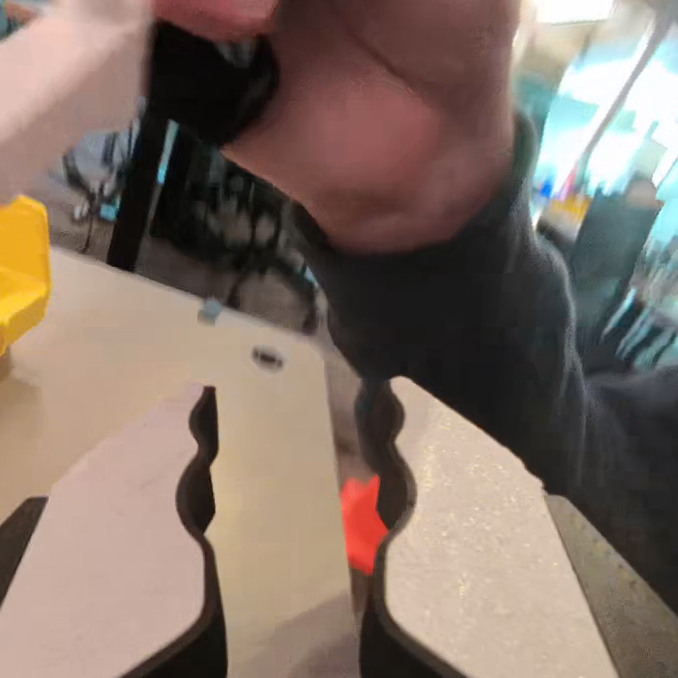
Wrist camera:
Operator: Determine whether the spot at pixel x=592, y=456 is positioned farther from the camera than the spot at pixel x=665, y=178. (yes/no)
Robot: No
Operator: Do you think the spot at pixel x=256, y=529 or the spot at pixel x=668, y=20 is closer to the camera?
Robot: spot at pixel x=256, y=529
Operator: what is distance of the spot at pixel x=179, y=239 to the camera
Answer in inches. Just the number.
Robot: 110.6
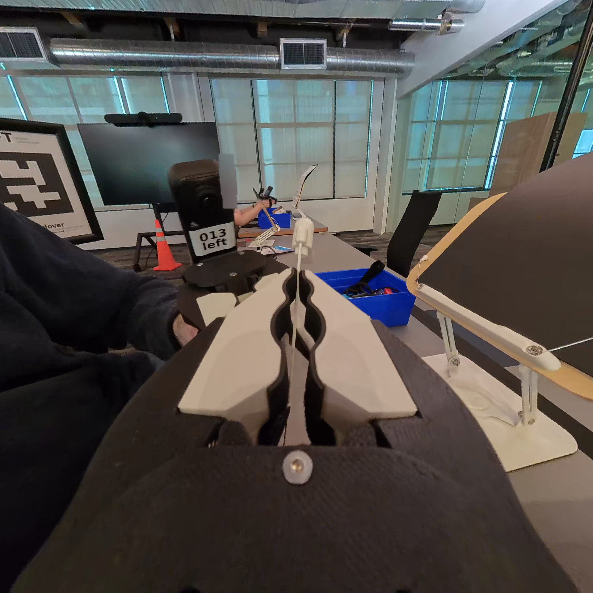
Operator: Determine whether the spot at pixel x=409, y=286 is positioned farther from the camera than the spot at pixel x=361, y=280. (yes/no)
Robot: No
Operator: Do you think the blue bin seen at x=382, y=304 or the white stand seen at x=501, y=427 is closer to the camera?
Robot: white stand
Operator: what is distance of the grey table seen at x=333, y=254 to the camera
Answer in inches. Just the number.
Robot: 54.9
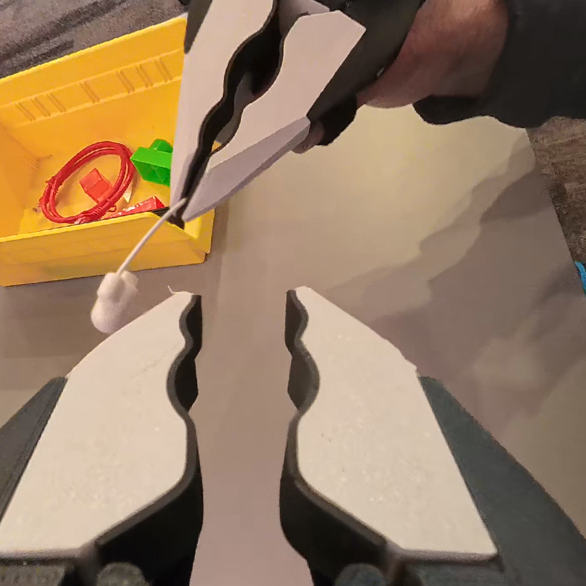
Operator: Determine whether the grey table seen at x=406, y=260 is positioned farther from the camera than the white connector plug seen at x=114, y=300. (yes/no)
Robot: Yes
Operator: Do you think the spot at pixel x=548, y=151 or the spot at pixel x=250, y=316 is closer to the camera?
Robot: spot at pixel x=250, y=316
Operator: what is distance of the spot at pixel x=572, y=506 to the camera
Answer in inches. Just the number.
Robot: 11.3
